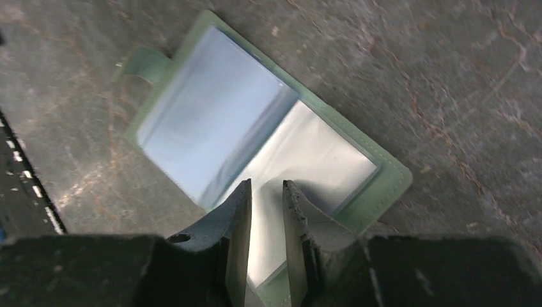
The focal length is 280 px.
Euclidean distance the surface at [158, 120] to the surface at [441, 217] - 18 centimeters.
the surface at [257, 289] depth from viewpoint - 19 centimeters.
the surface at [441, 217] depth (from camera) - 16 centimeters.
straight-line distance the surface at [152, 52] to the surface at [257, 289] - 18 centimeters.
